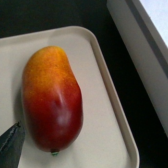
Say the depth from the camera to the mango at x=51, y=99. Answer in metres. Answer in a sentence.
In camera coordinates, the mango at x=51, y=99 has a depth of 0.178 metres.

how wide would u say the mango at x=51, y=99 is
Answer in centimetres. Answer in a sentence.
For the mango at x=51, y=99, the width is 5.7 centimetres.

